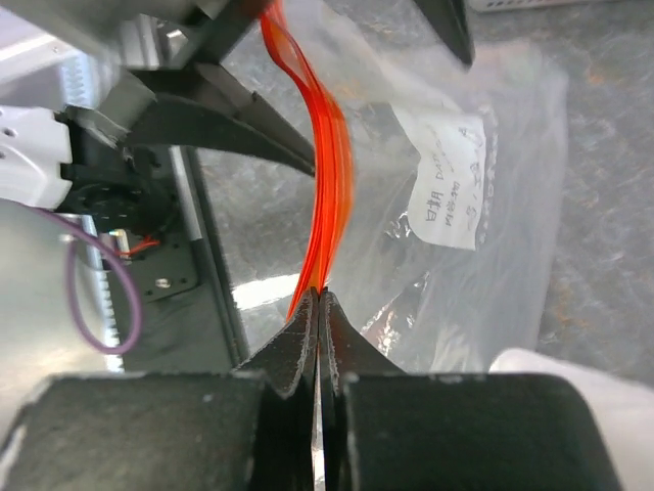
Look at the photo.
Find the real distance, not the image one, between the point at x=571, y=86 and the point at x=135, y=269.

0.509 meters

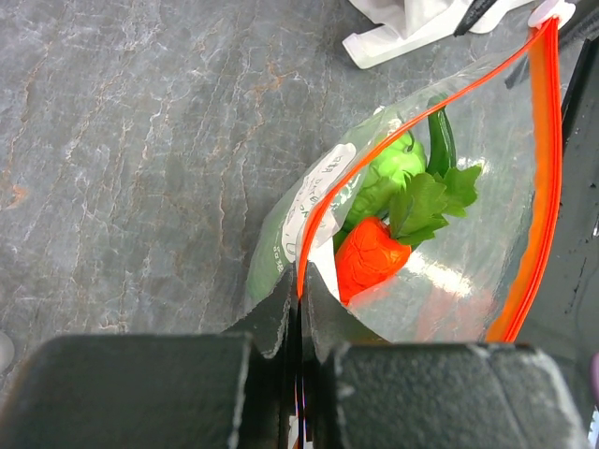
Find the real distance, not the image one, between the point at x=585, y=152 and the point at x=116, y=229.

0.509 meters

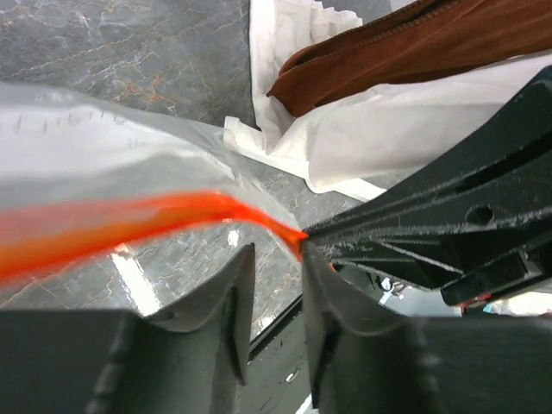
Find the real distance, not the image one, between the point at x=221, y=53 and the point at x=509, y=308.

0.983 meters

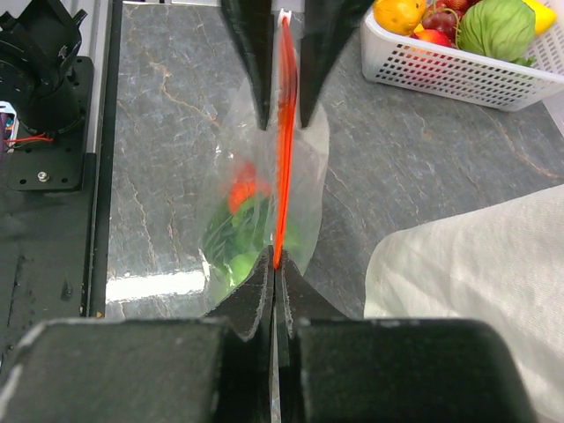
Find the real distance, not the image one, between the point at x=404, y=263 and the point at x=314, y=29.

0.136 meters

